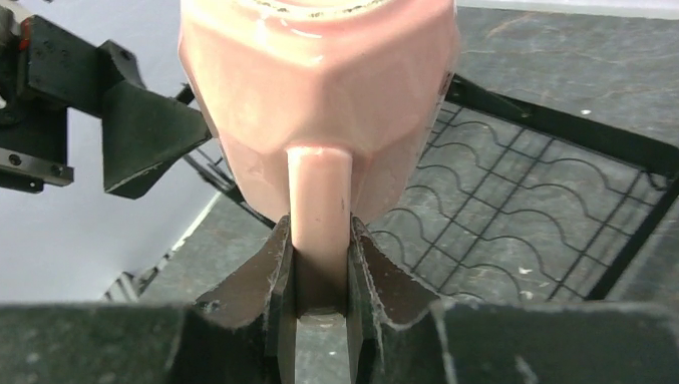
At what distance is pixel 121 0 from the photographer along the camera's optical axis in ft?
2.047

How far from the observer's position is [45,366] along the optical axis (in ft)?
0.103

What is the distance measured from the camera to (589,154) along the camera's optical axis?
44.7 centimetres

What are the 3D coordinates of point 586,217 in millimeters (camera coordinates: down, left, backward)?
(23, -234, -417)

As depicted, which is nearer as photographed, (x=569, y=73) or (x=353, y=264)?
(x=353, y=264)

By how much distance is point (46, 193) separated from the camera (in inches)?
26.01

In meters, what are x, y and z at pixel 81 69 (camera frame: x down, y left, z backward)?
(-0.071, 0.150, -0.244)

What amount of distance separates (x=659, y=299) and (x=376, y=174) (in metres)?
0.378

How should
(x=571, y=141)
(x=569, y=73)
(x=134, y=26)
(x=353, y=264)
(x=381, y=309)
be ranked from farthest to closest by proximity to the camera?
(x=134, y=26) → (x=569, y=73) → (x=571, y=141) → (x=353, y=264) → (x=381, y=309)

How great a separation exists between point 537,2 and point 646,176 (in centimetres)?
33.5

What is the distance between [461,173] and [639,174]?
0.171 meters

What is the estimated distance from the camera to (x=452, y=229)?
484 millimetres

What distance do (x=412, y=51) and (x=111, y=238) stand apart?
79.2cm

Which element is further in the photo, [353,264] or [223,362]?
[353,264]

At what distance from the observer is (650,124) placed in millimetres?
453

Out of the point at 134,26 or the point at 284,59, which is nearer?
the point at 284,59

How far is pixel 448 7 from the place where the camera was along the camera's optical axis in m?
0.092

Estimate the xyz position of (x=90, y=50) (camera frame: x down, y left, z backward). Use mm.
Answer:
(-86, 151, -255)

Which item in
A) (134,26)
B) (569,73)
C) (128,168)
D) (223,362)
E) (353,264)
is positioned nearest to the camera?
(223,362)

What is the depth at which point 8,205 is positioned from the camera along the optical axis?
63.4cm

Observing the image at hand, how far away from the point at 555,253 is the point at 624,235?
0.196 ft

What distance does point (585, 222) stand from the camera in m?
0.416

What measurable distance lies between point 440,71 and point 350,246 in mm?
49
